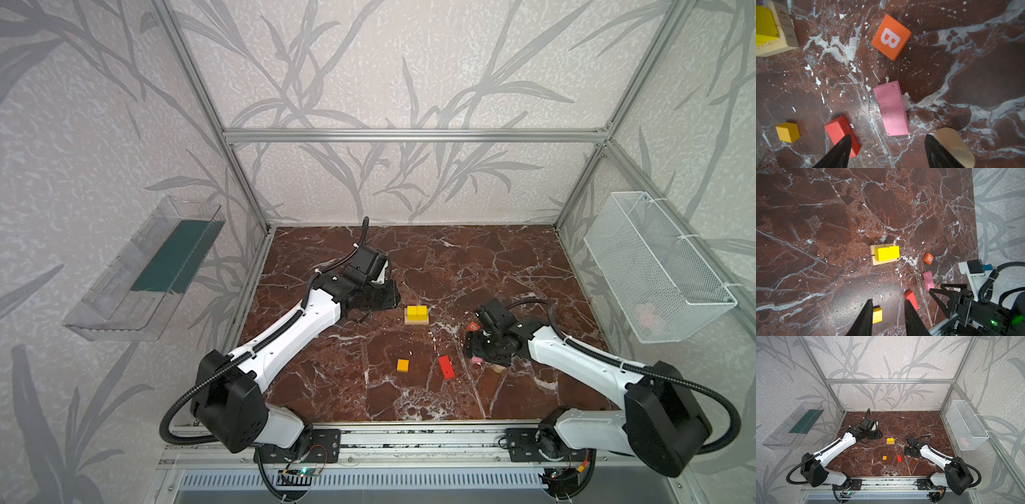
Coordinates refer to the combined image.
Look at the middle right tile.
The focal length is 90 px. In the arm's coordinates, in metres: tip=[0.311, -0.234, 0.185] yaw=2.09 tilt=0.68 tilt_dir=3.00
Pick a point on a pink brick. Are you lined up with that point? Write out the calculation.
Pink brick: pixel (928, 281)
Spot straight below the gripper: (859, 275)
Error right in the image ≈ 0.235 m
Error up in the image ≈ -0.035 m
Image right, in the arm's axes = (cos(yaw), sin(yaw)) = (cos(2.09), sin(2.09)) = (-0.496, 0.868)
Image up, in the arm's axes = (-sin(yaw), cos(yaw)) = (-0.868, -0.496)
Move = error right · image right + error up · image up = 0.235 · (-0.496, 0.868) + (-0.035) · (-0.868, -0.496) = (-0.086, 0.221) m
Goal = tip + move = (0.311, -0.234) + (-0.086, 0.221) = (0.225, -0.013) m
Distance to move = √((-0.086)² + 0.221²) = 0.237 m
Lined up (within 0.02 m)? 0.237 ≥ 0.02, so no
